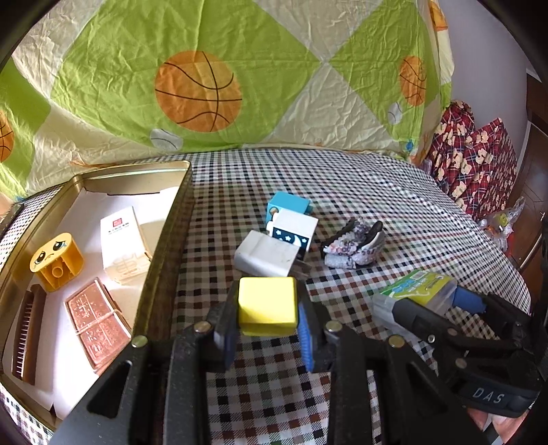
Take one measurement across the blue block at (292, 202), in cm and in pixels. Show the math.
Actual span ~ 4.7 cm
Endpoints: (266, 208), (308, 199)
Span in the image = sqrt((308 - 266)**2 + (208 - 199)**2) = 43 px
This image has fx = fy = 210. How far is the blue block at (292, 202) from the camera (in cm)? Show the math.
Depth = focal length * actual span / span in the image = 210 * 4.7 / 43 = 23.0 cm
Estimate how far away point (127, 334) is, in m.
0.10
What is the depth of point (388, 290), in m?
0.14
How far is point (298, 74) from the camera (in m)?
0.31
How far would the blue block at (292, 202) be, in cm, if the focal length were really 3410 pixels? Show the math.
Depth = focal length * actual span / span in the image = 3410 * 4.7 / 43 = 372.7 cm
